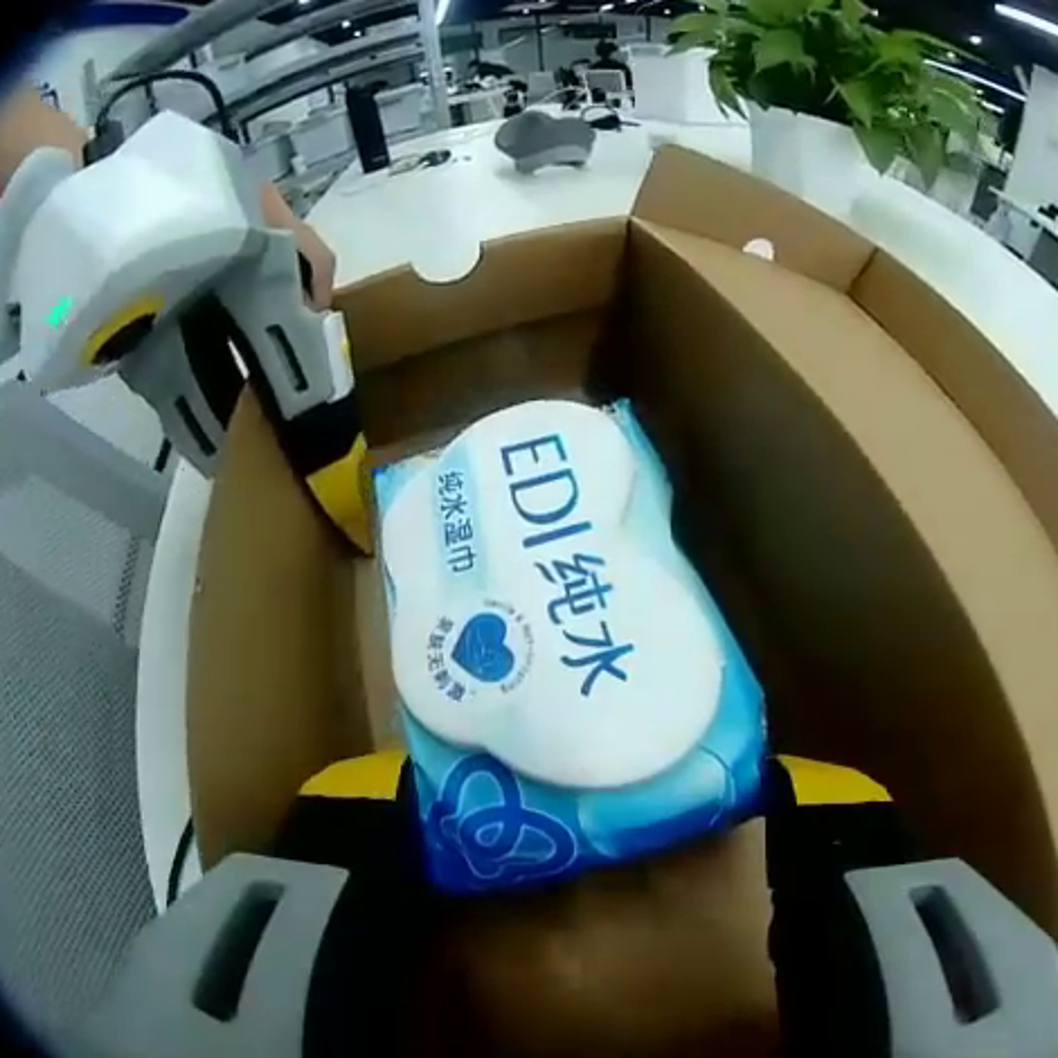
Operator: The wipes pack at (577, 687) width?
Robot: Close to 75 millimetres.
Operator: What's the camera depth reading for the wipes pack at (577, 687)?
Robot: Roughly 96 millimetres from the viewpoint.
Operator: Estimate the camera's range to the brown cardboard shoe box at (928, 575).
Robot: Estimated at 76 millimetres.
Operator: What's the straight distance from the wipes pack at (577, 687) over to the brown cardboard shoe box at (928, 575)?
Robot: 76 millimetres
